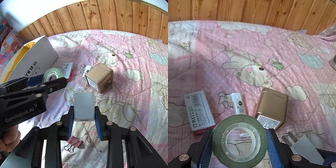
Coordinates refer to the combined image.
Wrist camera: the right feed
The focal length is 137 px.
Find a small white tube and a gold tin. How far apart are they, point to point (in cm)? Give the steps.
Small white tube: pixel (238, 102), depth ≈ 23.5 cm
Gold tin: pixel (271, 108), depth ≈ 19.7 cm
Difference in the image plane ≈ 4.9 cm
Depth difference = 23.5 − 19.7 = 3.8 cm
Distance = √(difference in the image plane² + depth difference²) = √(4.9² + 3.8²) = 6.2 cm
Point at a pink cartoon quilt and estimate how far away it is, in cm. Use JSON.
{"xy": [285, 56], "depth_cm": 36.7}
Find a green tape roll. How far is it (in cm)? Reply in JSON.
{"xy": [239, 142], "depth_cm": 20.1}
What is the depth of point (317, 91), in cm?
30.4
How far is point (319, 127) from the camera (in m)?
0.242
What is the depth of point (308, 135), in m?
0.227
